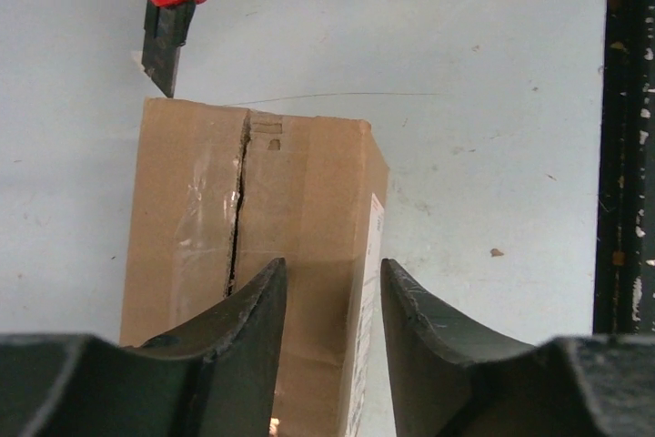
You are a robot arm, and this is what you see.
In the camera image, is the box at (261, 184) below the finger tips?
no
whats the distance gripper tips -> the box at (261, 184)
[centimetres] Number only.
4.3
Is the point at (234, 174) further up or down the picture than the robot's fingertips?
up
